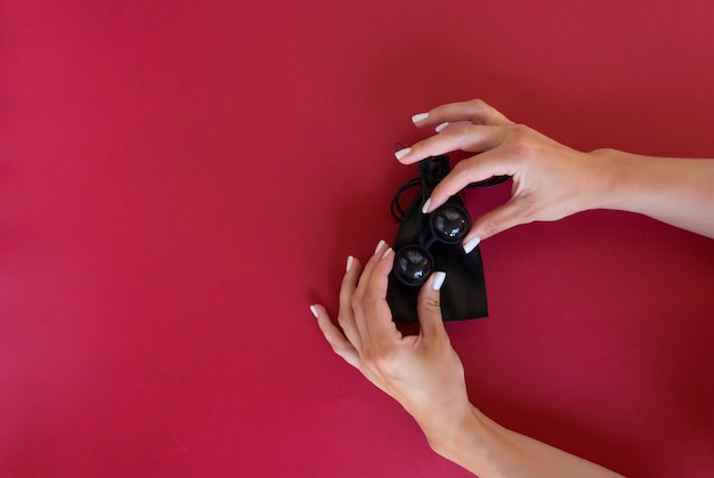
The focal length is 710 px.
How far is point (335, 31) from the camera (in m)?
0.66
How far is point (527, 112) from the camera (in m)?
0.65
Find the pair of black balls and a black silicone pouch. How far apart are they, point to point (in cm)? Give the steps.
Pair of black balls: pixel (420, 254), depth ≈ 57.0 cm
Black silicone pouch: pixel (444, 258), depth ≈ 59.1 cm
Offset in the image plane ≈ 2.2 cm
Depth offset = 59.1 − 57.0 = 2.1 cm
Distance = √(offset in the image plane² + depth offset²) = √(2.2² + 2.1²) = 3.0 cm
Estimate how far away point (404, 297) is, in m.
0.59
